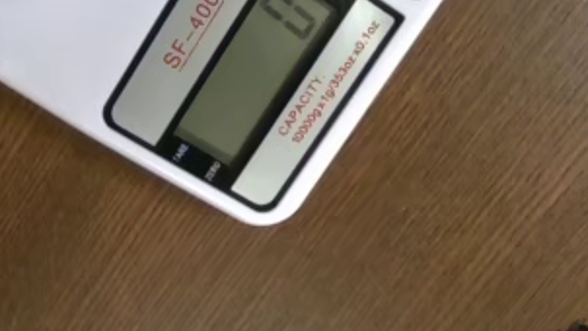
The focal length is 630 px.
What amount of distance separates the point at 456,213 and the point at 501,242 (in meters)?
0.02

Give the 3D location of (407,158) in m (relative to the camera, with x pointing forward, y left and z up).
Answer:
(0.199, -0.035, 0.002)

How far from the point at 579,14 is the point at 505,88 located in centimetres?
3.0

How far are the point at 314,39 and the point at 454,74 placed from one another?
1.91 inches

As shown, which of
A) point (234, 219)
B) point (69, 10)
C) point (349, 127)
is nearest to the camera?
point (69, 10)

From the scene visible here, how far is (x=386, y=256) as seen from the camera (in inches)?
8.14

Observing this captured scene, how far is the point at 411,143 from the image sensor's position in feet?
0.65

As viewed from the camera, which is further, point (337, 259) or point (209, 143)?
point (337, 259)

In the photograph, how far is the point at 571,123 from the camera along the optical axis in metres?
0.20

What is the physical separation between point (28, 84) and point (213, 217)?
69 mm

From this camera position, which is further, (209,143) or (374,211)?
(374,211)

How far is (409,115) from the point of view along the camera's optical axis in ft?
0.64

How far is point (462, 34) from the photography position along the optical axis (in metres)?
0.19

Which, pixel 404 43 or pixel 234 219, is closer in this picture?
pixel 404 43

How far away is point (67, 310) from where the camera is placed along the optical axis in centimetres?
20.7

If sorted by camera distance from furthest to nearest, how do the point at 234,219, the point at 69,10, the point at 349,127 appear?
the point at 234,219, the point at 349,127, the point at 69,10

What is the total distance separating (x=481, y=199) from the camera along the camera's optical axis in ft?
0.67

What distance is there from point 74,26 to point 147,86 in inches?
0.95

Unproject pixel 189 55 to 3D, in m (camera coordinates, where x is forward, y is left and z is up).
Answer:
(0.167, 0.028, 0.030)

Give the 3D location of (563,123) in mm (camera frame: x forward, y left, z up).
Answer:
(198, -83, 13)

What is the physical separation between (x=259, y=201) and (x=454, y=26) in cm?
7.8

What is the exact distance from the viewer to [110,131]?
0.17 m

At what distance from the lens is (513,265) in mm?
209
